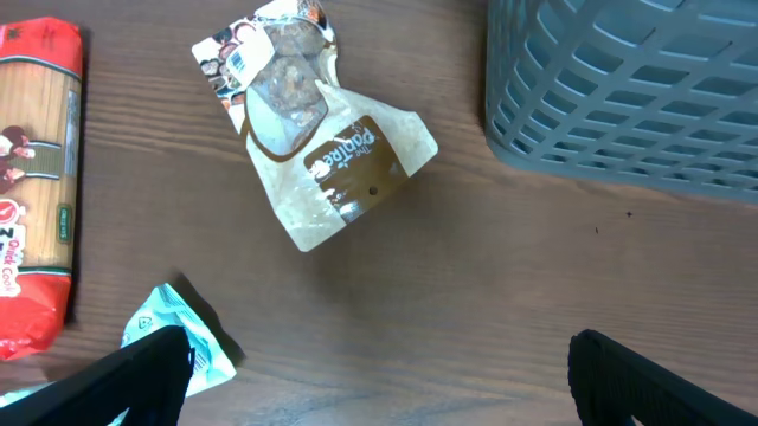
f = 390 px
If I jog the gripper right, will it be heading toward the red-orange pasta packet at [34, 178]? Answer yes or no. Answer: No
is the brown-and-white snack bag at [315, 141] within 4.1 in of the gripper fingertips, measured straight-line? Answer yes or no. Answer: No
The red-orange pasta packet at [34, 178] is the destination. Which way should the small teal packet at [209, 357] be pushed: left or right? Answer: Left
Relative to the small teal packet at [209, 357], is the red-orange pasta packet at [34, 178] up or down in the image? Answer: Up
